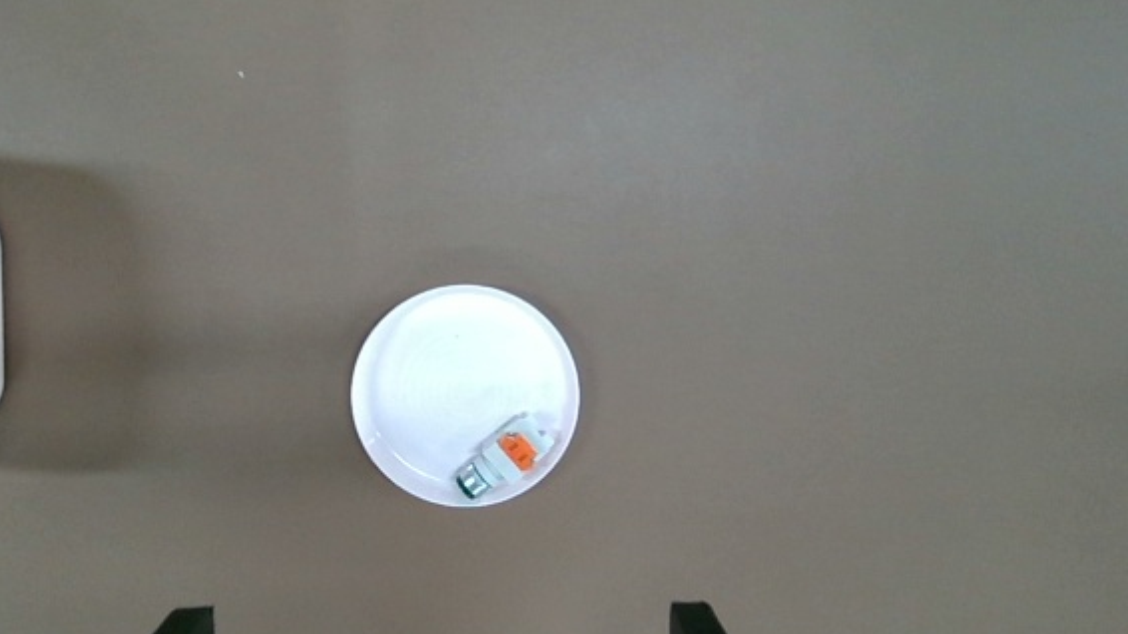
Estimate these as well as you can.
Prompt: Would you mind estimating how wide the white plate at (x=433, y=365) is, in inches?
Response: About 7.3 in across.

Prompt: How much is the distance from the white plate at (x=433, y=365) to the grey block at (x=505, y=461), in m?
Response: ~0.097 m

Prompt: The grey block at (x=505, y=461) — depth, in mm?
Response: 625 mm, roughly.

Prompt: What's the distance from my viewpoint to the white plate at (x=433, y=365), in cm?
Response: Somewhere near 63.0 cm.

